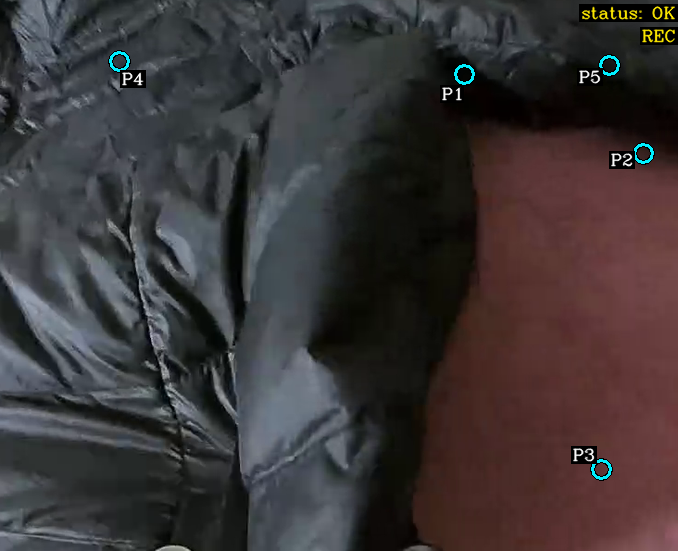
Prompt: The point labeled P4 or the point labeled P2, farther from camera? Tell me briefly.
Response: Looks like the point labeled P4.

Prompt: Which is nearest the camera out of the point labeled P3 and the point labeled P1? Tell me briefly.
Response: The point labeled P3, it seems.

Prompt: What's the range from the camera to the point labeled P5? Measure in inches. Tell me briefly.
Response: 6.8 inches from the camera.

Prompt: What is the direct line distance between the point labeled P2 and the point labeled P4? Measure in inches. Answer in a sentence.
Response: It comes to 10.4 inches.

